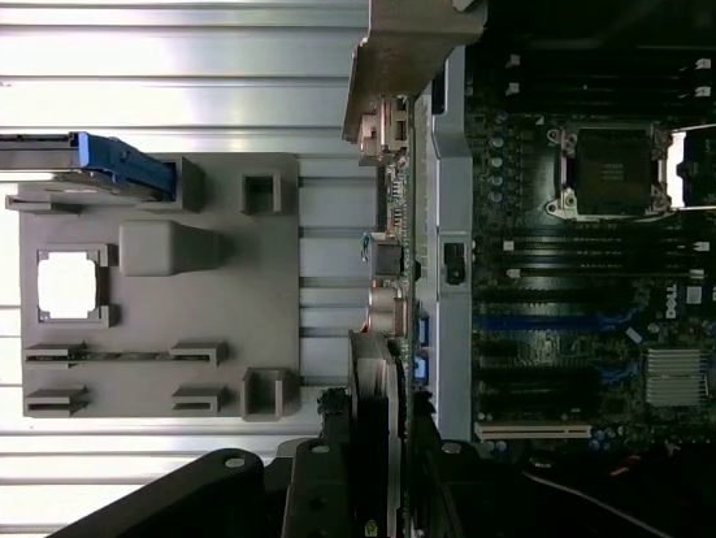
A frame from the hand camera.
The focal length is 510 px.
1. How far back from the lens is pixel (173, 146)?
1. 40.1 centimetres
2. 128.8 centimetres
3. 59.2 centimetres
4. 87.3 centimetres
1
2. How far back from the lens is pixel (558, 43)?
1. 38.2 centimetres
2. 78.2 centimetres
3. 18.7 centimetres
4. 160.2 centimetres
1
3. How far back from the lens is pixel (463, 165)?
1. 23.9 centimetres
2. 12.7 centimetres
1
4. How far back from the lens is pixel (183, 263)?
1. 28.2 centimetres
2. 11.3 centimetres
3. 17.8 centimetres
1
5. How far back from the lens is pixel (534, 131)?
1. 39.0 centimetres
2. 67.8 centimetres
1
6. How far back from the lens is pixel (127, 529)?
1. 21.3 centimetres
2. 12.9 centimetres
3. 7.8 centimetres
3
